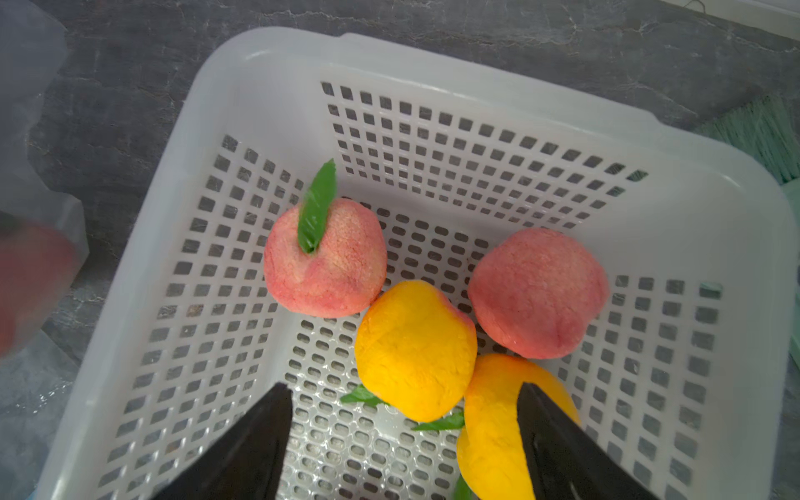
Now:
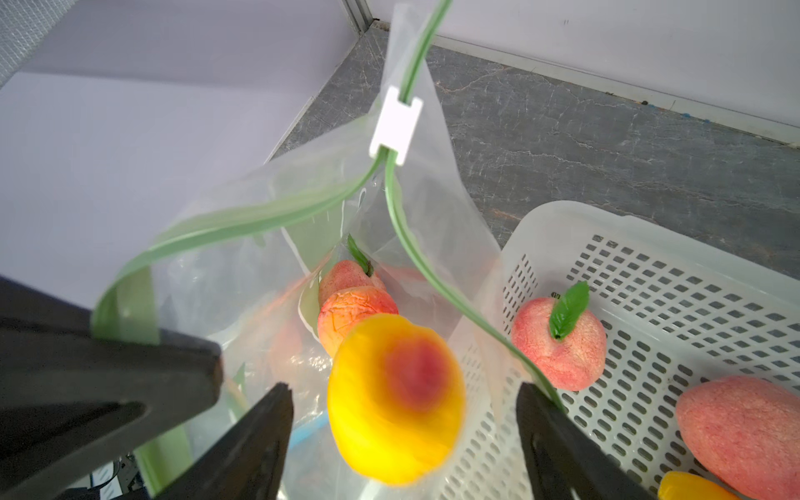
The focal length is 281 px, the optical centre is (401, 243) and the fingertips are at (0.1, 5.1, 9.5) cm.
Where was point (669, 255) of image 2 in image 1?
[405, 85]
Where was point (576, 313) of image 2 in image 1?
[326, 209]
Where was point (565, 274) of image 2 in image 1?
[342, 166]
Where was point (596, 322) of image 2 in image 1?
[359, 212]
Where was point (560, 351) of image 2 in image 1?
[313, 268]
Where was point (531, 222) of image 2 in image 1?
[217, 78]
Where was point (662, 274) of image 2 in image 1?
[416, 123]
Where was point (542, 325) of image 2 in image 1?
[289, 241]
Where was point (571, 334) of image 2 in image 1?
[324, 239]
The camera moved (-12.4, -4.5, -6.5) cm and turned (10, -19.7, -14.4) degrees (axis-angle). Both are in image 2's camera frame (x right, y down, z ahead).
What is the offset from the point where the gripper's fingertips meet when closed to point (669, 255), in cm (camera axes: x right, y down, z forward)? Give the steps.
Same point in image 1: (405, 85)
Lens distortion: small
Corrected for the turn = (405, 85) rotated by (-10, 19.7, 14.4) degrees = (536, 152)
Parallax in x = 536 - 669 = -133 px
Pixels from centre = 536 - 401 = 135 px
Depth = (focal length * move right - pixels from centre * move ahead) / parallax = (281 * (-12.4) - 135 * (-6.5)) / (-133) = (-3484.4 - (-877.5)) / (-133) = -2606.9 / (-133) = 19.6 cm
Right of the camera = (x - centre x) * depth / focal length = (669 - 401) * 19.6 / 281 = 18.7 cm
Down from the camera = (y - centre y) * depth / focal length = (255 - 243) * 19.6 / 281 = 0.8 cm
From the fingertips = (right, down, depth) - fingertips = (18.7, 0.8, 19.6) - (0.1, 5.1, 9.5) = (18.6, -4.3, 10.1) cm
Between the fingers? no
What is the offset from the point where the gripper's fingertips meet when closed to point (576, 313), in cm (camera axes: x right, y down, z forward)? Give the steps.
Same point in image 1: (326, 209)
Lens distortion: small
Corrected for the turn = (326, 209) rotated by (-10, 19.7, 14.4) degrees = (428, 253)
Parallax in x = 428 - 576 = -148 px
Pixels from centre = 428 - 401 = 27 px
Depth = (focal length * move right - pixels from centre * move ahead) / parallax = (281 * (-12.4) - 27 * (-6.5)) / (-148) = (-3484.4 - (-175.5)) / (-148) = -3308.9 / (-148) = 22.4 cm
Right of the camera: about 14.0 cm
Down from the camera: about 5.3 cm
From the fingertips = (right, down, depth) - fingertips = (14.0, 5.3, 22.4) - (0.1, 5.1, 9.5) = (13.9, 0.2, 12.9) cm
Between the fingers? no
